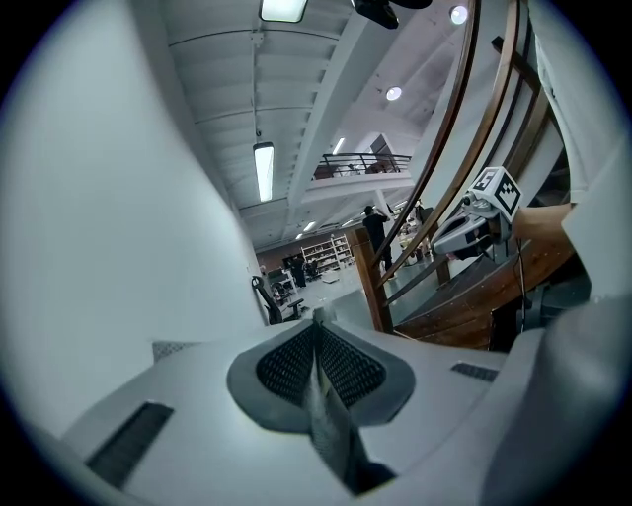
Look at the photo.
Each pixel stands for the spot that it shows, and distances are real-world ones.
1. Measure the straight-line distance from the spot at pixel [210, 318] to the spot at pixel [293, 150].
~202.9 cm.
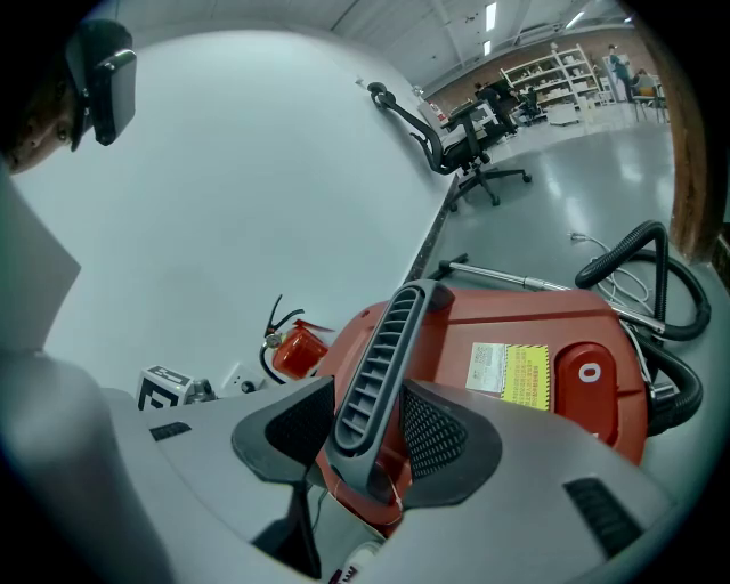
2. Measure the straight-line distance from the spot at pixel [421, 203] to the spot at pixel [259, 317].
~111.6 cm.
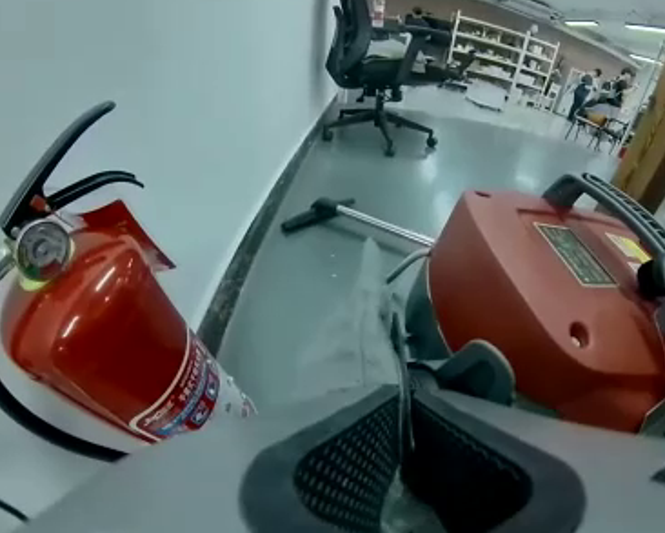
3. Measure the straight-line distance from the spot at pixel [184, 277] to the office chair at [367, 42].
~121.3 cm.
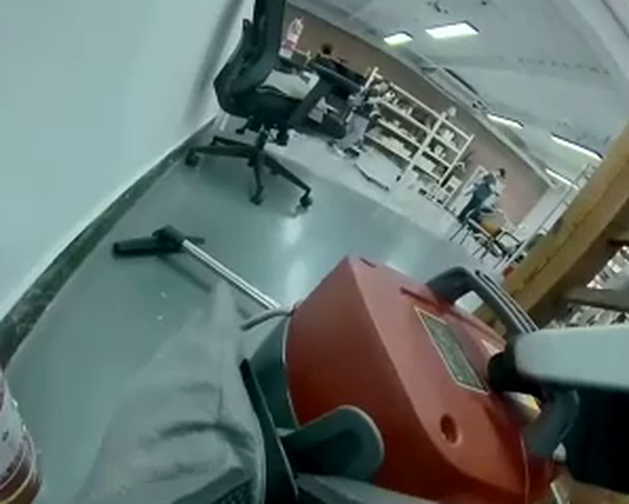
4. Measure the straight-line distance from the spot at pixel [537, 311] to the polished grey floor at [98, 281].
~120.0 cm.
